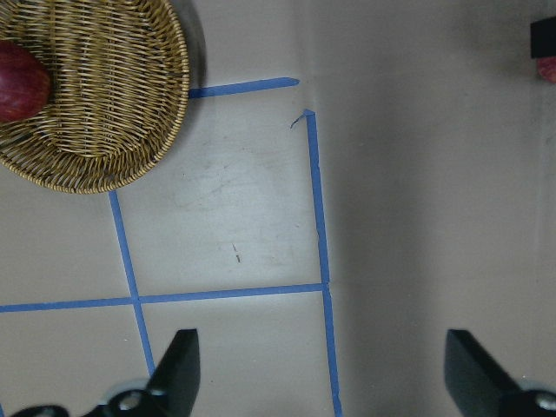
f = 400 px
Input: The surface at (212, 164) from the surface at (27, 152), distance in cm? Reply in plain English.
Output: distance from the surface at (212, 164) to the surface at (27, 152) is roughly 20 centimetres
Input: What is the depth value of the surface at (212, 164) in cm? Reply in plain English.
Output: Seen from the camera, the surface at (212, 164) lies at a depth of 45 centimetres.
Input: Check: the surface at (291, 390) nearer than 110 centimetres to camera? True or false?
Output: True
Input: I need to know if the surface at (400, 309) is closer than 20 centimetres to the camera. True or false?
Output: False
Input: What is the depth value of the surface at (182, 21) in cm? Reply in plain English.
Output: From the lens, the surface at (182, 21) is about 41 centimetres away.
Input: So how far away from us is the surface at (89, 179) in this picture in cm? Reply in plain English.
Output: Measured from the camera, the surface at (89, 179) is 43 centimetres away.
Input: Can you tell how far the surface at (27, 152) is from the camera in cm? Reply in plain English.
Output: From the lens, the surface at (27, 152) is about 43 centimetres away.
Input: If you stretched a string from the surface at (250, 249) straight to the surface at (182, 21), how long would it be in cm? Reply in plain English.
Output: The distance separating the surface at (250, 249) and the surface at (182, 21) is roughly 26 centimetres.
